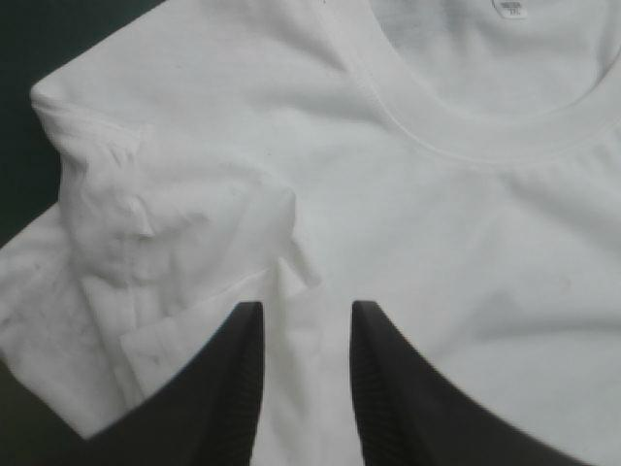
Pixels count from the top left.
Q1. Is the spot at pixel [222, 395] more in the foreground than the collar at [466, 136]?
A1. yep

